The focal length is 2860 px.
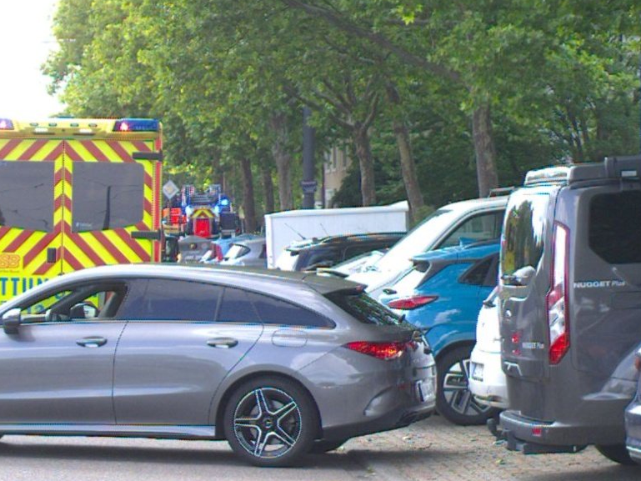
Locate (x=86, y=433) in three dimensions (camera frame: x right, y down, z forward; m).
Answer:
(-1.71, 1.39, 20.79)

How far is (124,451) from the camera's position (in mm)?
21478

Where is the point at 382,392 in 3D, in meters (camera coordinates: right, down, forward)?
(0.44, 1.07, 20.26)

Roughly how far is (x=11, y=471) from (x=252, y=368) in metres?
2.01

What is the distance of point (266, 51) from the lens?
60.3 meters

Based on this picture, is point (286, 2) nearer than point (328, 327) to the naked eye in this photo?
No

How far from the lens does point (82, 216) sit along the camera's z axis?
3117cm

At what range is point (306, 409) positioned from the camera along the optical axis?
20.4m

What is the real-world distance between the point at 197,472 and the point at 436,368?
6.47ft

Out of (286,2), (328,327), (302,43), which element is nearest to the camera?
(328,327)

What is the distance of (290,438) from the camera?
2028 centimetres

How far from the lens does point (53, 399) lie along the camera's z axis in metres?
20.7

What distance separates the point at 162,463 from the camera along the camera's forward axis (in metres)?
20.5

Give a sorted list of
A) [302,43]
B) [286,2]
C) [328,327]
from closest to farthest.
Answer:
[328,327], [286,2], [302,43]

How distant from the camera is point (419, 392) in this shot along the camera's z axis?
20.3 metres

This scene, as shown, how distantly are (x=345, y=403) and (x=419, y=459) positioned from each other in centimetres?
81

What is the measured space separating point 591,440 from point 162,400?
397cm

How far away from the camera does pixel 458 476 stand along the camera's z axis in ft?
63.3

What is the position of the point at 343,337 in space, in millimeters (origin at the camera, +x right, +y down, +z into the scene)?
(159, 685, 20400)

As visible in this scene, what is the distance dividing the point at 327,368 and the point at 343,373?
124 mm

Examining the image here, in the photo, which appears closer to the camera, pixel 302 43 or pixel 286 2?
pixel 286 2

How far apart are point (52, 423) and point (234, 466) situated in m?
1.54
